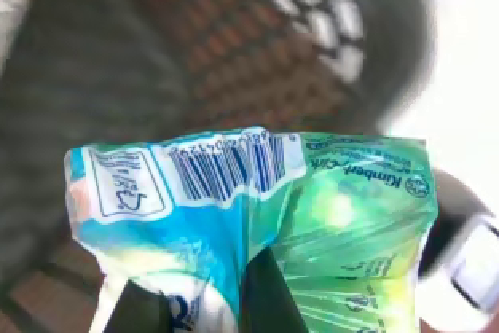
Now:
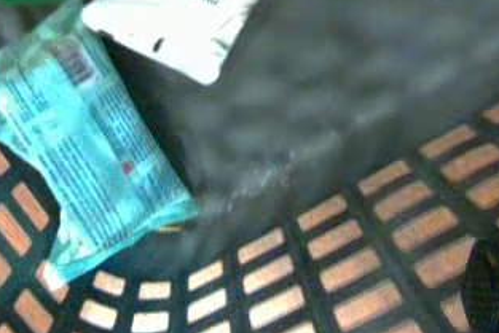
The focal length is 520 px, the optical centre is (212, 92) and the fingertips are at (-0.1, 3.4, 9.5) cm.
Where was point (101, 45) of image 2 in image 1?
out of view
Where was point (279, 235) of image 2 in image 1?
[0, 312]
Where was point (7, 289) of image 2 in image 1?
out of view
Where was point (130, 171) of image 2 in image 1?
out of view
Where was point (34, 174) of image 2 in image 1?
out of view
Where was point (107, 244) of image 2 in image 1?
out of view
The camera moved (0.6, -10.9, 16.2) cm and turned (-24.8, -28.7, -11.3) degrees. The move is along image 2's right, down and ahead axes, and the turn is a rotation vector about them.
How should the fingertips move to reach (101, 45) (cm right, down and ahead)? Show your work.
Same point in image 1: out of view, so can't triangulate
Depth: about 25.3 cm
Right of the camera = (x - centre x) * depth / focal length = (101 - 212) * 25.3 / 520 = -5.4 cm
Down from the camera = (y - centre y) * depth / focal length = (45 - 92) * 25.3 / 520 = -2.3 cm
From the fingertips = (right, down, depth) - fingertips = (-5.4, -2.3, 25.3) - (-0.1, 3.4, 9.5) = (-5.3, -5.7, 15.8) cm
Would closing now pinch that exact spot? no
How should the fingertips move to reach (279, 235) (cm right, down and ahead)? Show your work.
Same point in image 1: (0, 312)
Lens distortion: small
Corrected for the turn = (0, 312) rotated by (24.8, 28.7, 11.3) degrees = (266, 51)
Disparity in y = 51 - 235 = -184 px
Pixels from centre = 51 - 92 = -41 px
Depth = (focal length * move down - pixels from centre * move ahead) / disparity = (520 * (-10.9) - (-41) * 16.2) / (-184) = (-5668 - (-664.2)) / (-184) = -5003.8 / (-184) = 27.2 cm
Right of the camera = (x - centre x) * depth / focal length = (279 - 212) * 27.2 / 520 = 3.5 cm
Down from the camera = (y - centre y) * depth / focal length = (235 - 92) * 27.2 / 520 = 7.5 cm
From the fingertips = (right, down, depth) - fingertips = (3.5, 7.5, 27.2) - (-0.1, 3.4, 9.5) = (3.6, 4.1, 17.7) cm
Would closing now pinch that exact spot? no
